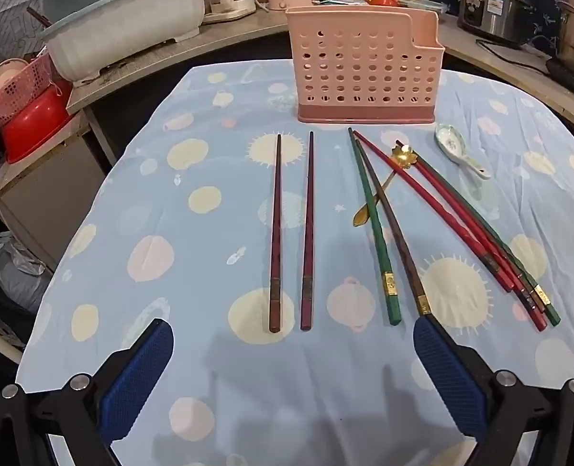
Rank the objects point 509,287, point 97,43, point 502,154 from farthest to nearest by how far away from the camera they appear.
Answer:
point 97,43 → point 502,154 → point 509,287

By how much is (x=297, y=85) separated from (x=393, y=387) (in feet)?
1.081

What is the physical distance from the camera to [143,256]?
0.242 metres

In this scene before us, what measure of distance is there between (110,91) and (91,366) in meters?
0.510

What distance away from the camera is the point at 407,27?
243 millimetres

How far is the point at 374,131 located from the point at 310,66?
11.0 cm

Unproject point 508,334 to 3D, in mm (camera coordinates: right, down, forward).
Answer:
(164, 76, 164)

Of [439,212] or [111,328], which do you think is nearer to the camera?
[111,328]

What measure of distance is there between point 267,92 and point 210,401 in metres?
0.421

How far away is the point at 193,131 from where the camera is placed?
36.6cm

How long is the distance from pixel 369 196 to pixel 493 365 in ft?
0.583

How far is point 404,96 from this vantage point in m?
0.313

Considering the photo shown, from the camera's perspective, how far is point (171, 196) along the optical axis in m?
0.289

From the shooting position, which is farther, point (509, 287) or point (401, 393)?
point (509, 287)

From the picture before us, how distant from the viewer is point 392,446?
0.132 meters

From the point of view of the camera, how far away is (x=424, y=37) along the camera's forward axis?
287 millimetres

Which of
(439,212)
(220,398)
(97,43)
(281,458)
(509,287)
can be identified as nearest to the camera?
(281,458)

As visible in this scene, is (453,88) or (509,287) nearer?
(509,287)

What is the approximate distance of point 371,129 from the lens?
0.331m

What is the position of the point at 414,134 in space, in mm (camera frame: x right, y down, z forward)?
(154, -119, 319)

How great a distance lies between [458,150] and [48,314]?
469mm

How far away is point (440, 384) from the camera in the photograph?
0.080 meters

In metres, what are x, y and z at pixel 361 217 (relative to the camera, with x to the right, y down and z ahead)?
(0.064, -0.013, 0.248)
